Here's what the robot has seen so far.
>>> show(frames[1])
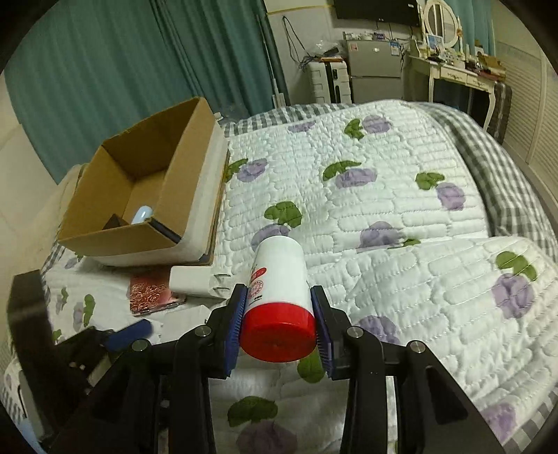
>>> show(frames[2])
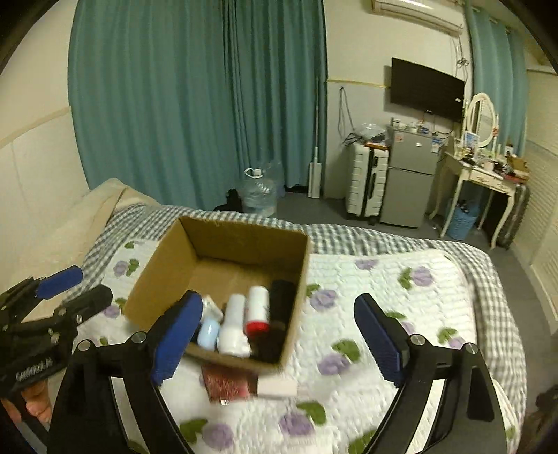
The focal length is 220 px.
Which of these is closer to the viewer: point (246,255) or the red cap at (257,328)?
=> The red cap at (257,328).
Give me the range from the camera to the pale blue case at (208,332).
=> About 0.271 m.
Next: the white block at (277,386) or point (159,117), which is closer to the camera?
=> The white block at (277,386).
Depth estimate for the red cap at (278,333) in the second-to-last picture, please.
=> About 0.084 m.
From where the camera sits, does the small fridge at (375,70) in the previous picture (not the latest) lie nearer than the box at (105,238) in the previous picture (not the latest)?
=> No.
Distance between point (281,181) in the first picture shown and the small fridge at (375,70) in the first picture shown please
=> About 1.522 m.
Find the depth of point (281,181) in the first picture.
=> About 0.261 m.
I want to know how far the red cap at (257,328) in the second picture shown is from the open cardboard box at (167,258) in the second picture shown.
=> About 0.179 m.
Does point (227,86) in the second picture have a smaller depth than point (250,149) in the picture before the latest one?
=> No.
